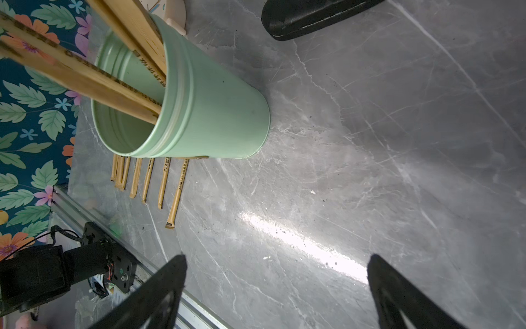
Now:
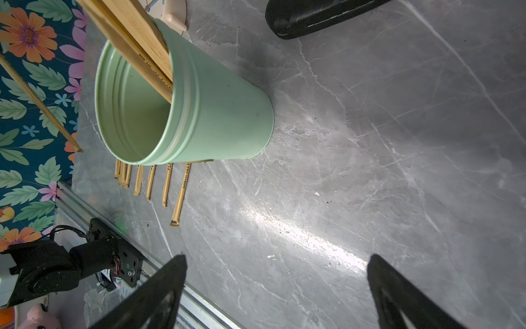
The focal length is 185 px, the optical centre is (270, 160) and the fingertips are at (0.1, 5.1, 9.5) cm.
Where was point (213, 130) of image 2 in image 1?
[209, 125]
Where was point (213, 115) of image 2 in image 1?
[208, 110]
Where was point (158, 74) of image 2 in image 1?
[153, 70]
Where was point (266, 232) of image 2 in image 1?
[262, 232]
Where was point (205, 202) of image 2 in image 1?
[201, 203]
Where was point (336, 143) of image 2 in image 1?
[332, 141]
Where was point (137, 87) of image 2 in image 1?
[134, 84]
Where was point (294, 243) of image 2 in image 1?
[290, 243]
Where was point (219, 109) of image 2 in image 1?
[214, 103]
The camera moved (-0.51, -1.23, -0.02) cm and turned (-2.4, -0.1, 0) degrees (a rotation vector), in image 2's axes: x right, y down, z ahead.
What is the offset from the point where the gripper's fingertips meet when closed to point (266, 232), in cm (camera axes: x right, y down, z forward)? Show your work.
Same point in image 1: (262, 232)
Lens distortion: small
With the camera's turn undone = (262, 232) rotated by (2.4, 0.1, 0) degrees = (262, 223)
Disparity in y = 223 - 232 = -9 px, too small to triangulate
Depth by eye ≈ 27.1 cm
Right of the camera ≈ -0.7 cm
Down from the camera ≈ 9.9 cm
Offset = (right, down, depth) - fingertips = (-0.7, 9.9, 27.1) - (0.1, 5.1, 9.5) = (-0.8, 4.8, 17.6) cm
If I closed now, would that point be between the fingertips? no
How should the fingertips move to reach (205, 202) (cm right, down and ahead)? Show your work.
Same point in image 1: (201, 203)
Lens distortion: small
With the camera's turn undone = (201, 203) rotated by (2.4, 0.1, 0) degrees = (202, 195)
Disparity in y = 195 - 202 = -7 px, too small to triangulate
Depth by eye ≈ 31.7 cm
Right of the camera ≈ -11.3 cm
Down from the camera ≈ 6.8 cm
Offset = (right, down, depth) - fingertips = (-11.3, 6.8, 31.7) - (0.1, 5.1, 9.5) = (-11.4, 1.7, 22.2) cm
If I closed now, would that point be between the fingertips? no
